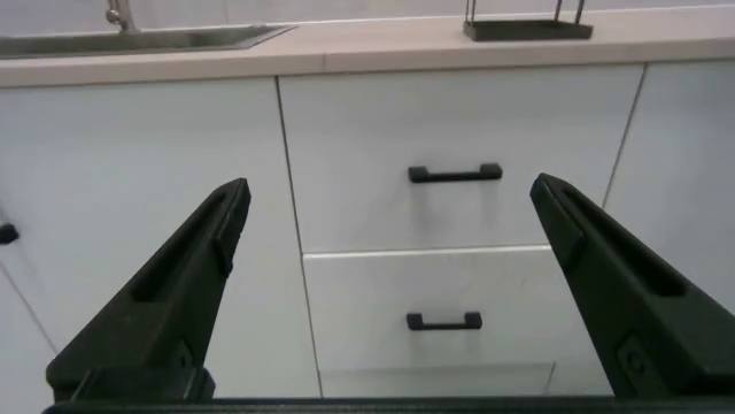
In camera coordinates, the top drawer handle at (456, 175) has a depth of 41.1 cm.
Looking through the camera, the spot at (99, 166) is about 40.3 cm away.
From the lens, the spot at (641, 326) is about 7.9 cm away.
